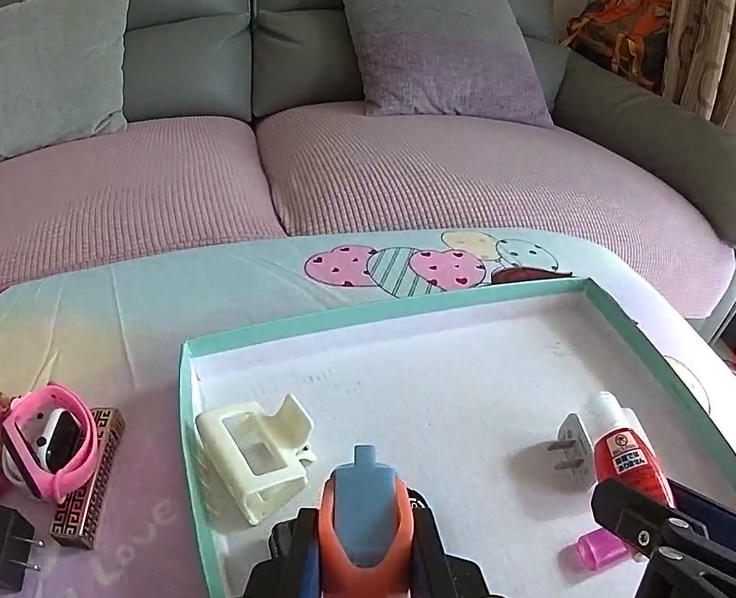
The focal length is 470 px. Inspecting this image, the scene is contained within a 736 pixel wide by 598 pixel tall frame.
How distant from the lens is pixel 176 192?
0.497 metres

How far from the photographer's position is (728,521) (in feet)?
0.379

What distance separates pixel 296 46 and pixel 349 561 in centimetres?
95.1

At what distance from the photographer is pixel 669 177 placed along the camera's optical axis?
771 mm

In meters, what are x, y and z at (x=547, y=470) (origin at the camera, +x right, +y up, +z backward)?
(0.098, -0.089, -0.225)

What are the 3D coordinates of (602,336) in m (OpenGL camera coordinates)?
(0.174, -0.020, -0.315)

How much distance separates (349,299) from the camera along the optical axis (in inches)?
13.10

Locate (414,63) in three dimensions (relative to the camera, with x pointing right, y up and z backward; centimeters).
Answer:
(8.4, 43.5, -76.9)

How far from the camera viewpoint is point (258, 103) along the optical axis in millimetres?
885

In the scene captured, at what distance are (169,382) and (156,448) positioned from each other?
0.047 metres

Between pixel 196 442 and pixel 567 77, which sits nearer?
pixel 196 442

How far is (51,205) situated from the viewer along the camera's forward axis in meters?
0.462

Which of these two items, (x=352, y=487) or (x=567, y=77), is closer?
(x=352, y=487)

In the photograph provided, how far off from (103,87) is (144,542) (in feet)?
2.558

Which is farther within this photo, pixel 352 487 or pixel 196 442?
pixel 196 442

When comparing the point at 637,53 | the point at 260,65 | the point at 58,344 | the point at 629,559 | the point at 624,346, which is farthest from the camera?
the point at 637,53

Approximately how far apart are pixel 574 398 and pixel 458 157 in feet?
1.416

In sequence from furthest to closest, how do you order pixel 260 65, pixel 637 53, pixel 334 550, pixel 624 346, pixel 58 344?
pixel 637 53
pixel 260 65
pixel 624 346
pixel 58 344
pixel 334 550

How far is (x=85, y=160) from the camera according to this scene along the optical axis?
0.569 metres

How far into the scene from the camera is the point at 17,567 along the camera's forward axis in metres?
0.147

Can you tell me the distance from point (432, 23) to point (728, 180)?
62.6 centimetres

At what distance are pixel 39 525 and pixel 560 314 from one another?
0.367 metres

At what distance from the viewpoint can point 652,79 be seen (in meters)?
1.031
